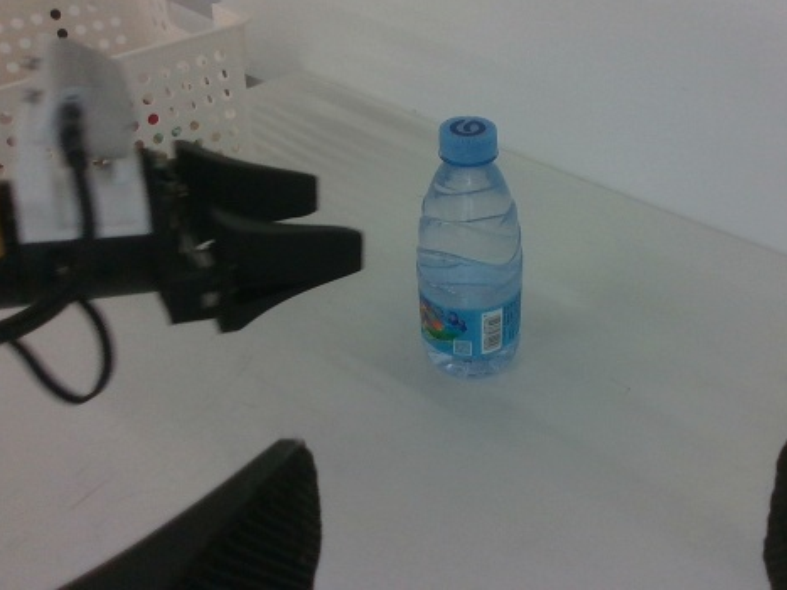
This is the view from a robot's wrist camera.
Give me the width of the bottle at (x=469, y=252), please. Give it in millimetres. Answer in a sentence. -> Measured across, the bottle at (x=469, y=252) comes to 61 millimetres.
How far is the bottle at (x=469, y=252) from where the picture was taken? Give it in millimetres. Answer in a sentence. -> Looking through the camera, the bottle at (x=469, y=252) is about 431 millimetres away.
